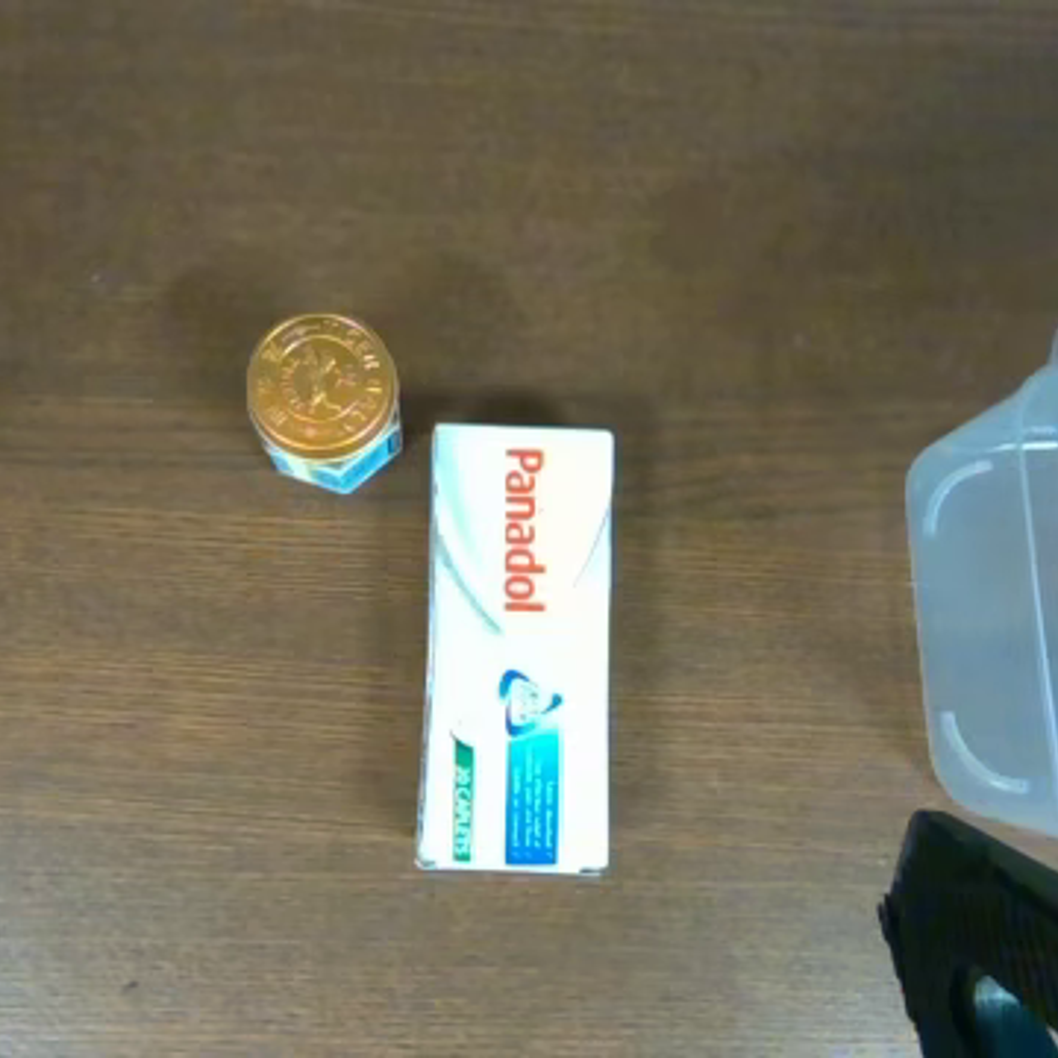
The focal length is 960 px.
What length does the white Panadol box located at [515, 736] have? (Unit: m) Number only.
0.118
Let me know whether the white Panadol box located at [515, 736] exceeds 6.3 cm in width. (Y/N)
N
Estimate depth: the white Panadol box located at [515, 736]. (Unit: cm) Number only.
25.4
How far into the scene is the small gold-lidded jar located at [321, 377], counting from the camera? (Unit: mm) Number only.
249
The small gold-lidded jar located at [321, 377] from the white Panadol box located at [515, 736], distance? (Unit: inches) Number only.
4.2
